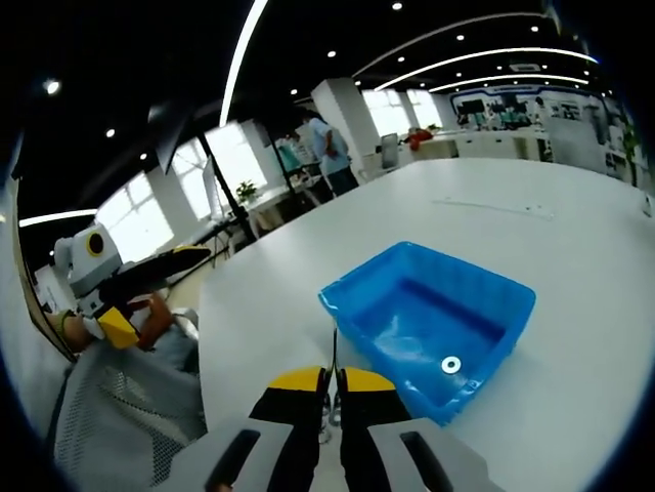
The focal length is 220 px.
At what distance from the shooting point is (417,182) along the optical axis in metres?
0.64

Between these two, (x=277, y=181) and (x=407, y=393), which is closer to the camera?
(x=407, y=393)

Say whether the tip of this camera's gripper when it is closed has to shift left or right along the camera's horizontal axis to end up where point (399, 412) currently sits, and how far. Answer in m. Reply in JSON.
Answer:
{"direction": "right", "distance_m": 0.020}

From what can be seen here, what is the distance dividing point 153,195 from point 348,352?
4.54 m

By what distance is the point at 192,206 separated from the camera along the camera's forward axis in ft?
11.26

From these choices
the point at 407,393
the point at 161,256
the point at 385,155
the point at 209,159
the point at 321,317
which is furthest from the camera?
the point at 385,155

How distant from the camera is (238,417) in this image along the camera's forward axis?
16.2cm

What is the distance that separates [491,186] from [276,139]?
1649 millimetres

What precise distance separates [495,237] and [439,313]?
179mm

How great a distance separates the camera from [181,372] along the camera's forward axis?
8.45 inches

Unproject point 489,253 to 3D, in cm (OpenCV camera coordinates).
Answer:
(21.8, -1.2, 23.7)

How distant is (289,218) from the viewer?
280.3 cm

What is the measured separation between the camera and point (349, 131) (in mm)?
3369

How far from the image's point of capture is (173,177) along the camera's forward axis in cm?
308.8

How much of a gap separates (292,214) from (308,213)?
6.803 ft

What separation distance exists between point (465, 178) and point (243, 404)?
73.1cm

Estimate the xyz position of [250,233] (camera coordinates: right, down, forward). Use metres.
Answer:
(-0.355, -0.128, 0.905)

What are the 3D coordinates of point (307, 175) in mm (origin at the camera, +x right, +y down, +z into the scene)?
(-259, -979, 2305)

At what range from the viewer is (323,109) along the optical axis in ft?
11.16

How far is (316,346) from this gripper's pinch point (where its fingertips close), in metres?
0.10

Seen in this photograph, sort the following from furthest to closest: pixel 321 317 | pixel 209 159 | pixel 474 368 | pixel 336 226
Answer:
1. pixel 209 159
2. pixel 336 226
3. pixel 321 317
4. pixel 474 368

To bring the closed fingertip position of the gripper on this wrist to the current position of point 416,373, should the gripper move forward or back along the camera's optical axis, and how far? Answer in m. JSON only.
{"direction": "forward", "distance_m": 0.026}

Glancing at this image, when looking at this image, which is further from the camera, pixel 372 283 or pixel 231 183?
pixel 231 183

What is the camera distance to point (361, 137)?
3544 mm

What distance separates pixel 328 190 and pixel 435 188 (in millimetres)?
2187

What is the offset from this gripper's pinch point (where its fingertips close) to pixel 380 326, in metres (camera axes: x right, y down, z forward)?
(0.048, 0.005, 0.088)

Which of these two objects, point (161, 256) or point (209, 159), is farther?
point (209, 159)
